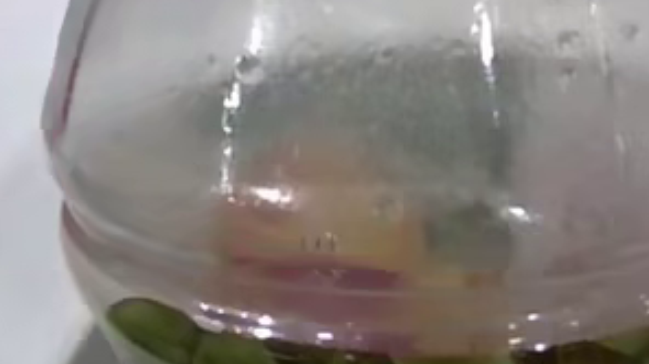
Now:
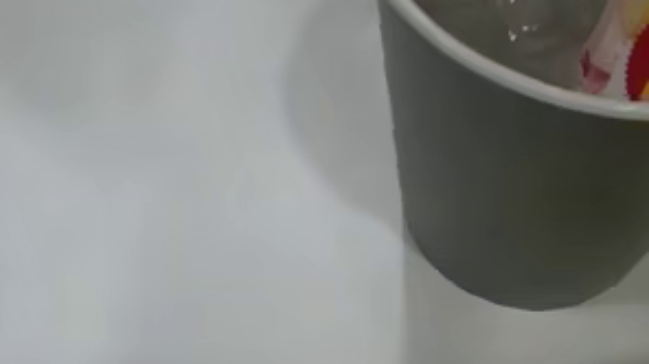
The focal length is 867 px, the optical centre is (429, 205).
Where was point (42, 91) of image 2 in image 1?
out of view
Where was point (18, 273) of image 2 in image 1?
out of view
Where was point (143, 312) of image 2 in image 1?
out of view
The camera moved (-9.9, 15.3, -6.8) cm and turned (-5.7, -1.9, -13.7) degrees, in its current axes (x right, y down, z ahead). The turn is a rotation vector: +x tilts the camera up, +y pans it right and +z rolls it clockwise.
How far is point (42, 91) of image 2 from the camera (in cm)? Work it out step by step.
In image 1: out of view, so can't triangulate
Estimated depth ≈ 54.5 cm
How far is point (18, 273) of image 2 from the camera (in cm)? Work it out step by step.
In image 1: out of view, so can't triangulate
Estimated depth ≈ 48.2 cm
